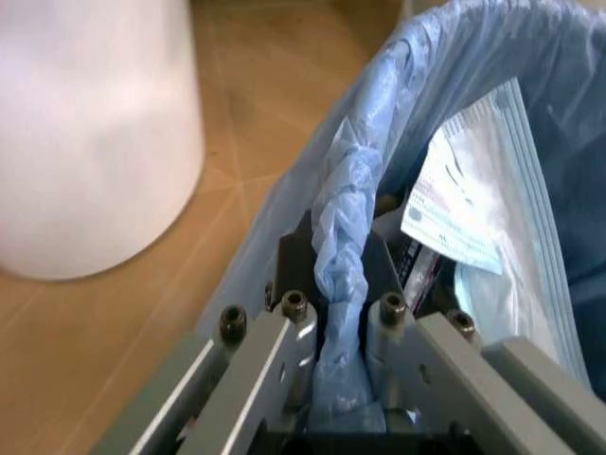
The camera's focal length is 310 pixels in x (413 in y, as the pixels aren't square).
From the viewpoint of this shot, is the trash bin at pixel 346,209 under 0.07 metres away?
No.

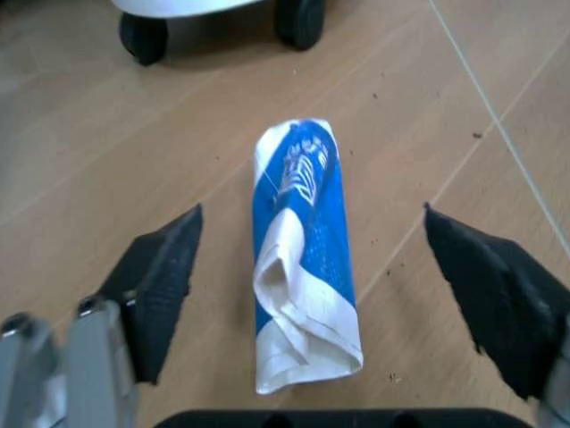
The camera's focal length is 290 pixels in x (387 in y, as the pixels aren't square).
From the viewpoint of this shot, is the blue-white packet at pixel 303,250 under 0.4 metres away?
Yes.

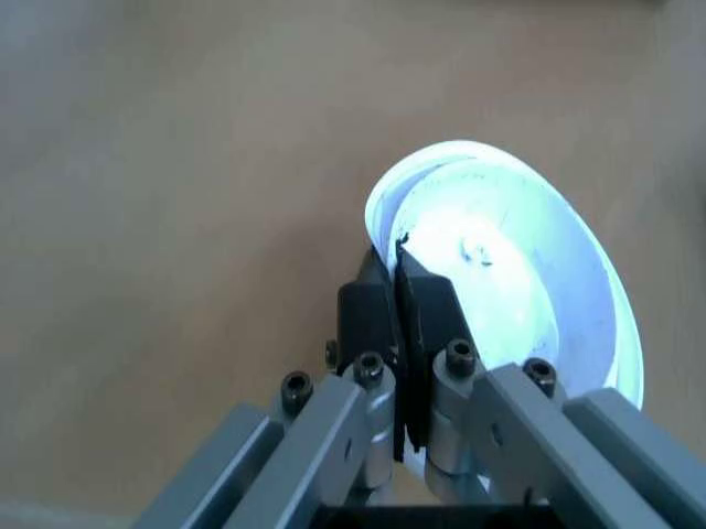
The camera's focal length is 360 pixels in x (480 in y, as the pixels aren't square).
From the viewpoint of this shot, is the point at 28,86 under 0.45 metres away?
Yes.

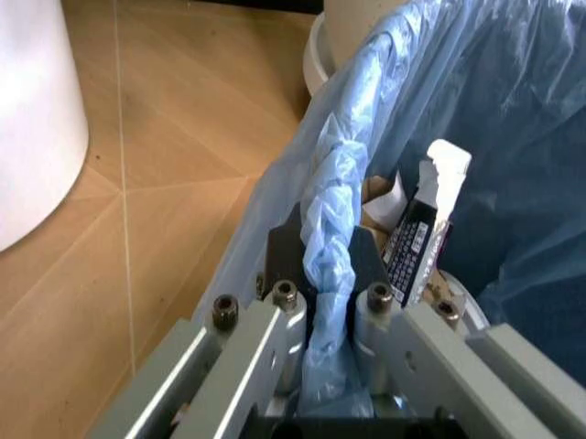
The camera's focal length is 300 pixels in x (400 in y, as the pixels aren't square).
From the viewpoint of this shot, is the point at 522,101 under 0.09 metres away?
No.

